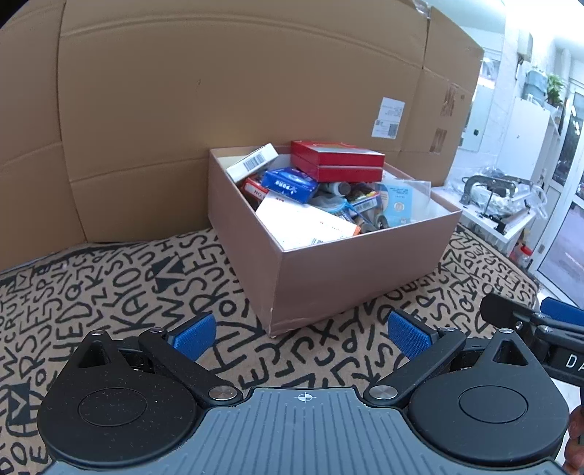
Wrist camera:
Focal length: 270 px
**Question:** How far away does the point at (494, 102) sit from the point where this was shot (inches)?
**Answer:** It's 30.5in away.

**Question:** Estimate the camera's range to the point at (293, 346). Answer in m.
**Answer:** Close to 0.274m.

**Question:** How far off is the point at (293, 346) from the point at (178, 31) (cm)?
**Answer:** Somewhere around 41.5cm.

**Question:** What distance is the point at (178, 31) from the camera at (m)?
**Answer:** Estimated at 0.243m.

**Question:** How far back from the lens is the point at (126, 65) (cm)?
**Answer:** The depth is 23.7cm.

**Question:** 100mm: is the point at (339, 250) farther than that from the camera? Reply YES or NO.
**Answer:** YES

